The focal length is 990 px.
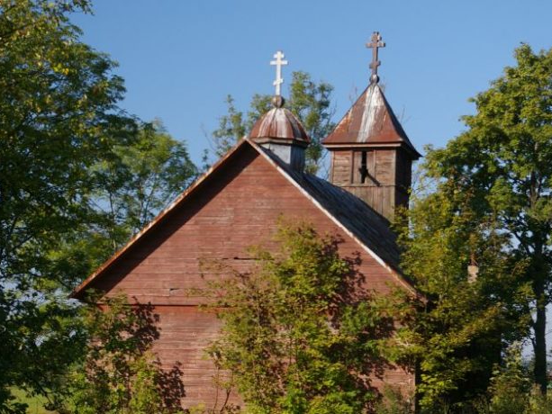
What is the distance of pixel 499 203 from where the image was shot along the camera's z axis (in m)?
31.8

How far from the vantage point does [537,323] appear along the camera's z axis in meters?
34.3

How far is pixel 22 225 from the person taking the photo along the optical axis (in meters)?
21.2

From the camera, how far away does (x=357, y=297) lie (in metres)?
21.2

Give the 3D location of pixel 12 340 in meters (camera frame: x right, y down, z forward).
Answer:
(-3.79, 1.92, 14.35)

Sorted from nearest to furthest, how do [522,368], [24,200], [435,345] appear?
[24,200]
[435,345]
[522,368]

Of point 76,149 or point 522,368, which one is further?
point 522,368

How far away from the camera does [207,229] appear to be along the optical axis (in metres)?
22.6

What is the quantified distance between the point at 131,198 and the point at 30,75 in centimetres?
2127

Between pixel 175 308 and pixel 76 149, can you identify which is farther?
pixel 175 308

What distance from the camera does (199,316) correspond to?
2240 cm

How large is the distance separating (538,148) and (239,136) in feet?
65.6

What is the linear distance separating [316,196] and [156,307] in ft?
14.5

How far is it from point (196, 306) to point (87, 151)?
5658 mm

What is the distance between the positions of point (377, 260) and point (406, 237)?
172 cm

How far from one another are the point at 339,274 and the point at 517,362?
14.9 feet

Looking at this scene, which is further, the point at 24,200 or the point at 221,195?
the point at 221,195

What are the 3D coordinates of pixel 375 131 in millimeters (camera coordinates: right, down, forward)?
(3299, -2504, 33029)

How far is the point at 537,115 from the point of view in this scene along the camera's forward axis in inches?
1275

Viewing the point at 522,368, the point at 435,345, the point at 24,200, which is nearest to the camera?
the point at 24,200

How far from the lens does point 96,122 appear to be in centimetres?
2961

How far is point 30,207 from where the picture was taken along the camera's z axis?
1615cm

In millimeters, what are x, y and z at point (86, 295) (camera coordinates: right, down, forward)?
(-4203, 1972, 22193)
